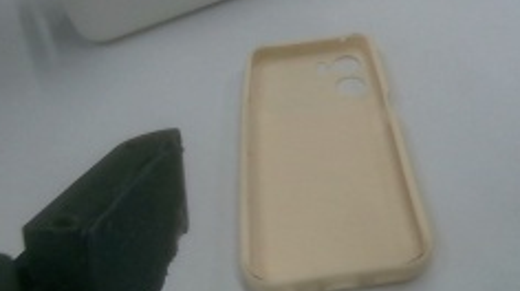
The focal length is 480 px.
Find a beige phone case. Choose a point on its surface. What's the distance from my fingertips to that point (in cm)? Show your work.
Where the fingertips would meet: pixel (363, 151), depth ≈ 11.2 cm
Beige phone case: pixel (333, 221), depth ≈ 22.2 cm
Ahead = object depth - fingertip depth = 22.2 - 11.2 = 11.0 cm
Right of the fingertips ≈ -0.5 cm
Down from the fingertips ≈ 3.9 cm
Distance = √(ahead² + right² + down²) = √(11.0² + (-0.5)² + 3.9²) = 11.7 cm
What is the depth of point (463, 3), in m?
0.345
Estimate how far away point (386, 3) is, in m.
0.353
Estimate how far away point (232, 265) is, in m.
0.211
